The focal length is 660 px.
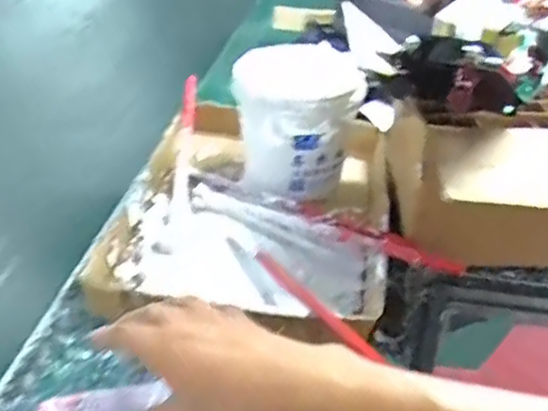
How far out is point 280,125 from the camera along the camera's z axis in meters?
0.618

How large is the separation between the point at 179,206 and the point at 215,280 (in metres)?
0.108

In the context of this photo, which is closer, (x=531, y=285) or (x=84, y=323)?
(x=84, y=323)

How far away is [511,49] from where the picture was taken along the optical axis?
23.31 inches

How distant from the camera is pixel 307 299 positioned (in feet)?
1.661

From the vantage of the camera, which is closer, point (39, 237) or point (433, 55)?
point (433, 55)

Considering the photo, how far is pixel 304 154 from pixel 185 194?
0.413 ft

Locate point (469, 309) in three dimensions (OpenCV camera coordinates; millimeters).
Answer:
(184, 99, 618)

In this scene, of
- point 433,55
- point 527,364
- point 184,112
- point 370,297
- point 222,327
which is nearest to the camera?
point 222,327

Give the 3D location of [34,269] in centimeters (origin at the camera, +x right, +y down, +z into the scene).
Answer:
(-60.3, 16.1, 165.8)

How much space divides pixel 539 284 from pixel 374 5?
43.6 centimetres

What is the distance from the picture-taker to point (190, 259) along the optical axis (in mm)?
585

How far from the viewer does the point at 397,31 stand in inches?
32.95

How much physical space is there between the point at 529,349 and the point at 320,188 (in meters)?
0.531

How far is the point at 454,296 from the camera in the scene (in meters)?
0.615

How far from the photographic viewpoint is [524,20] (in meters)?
0.641

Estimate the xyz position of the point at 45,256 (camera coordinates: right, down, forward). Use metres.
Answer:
(-0.575, 0.128, 1.659)

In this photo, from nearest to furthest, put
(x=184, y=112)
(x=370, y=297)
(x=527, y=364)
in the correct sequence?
(x=370, y=297) → (x=184, y=112) → (x=527, y=364)

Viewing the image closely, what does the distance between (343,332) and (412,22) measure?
0.490m

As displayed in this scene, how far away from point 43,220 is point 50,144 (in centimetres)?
19.6

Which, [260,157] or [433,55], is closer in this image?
[433,55]

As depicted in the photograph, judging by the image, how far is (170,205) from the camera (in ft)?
2.125

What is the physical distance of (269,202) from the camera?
2.099ft
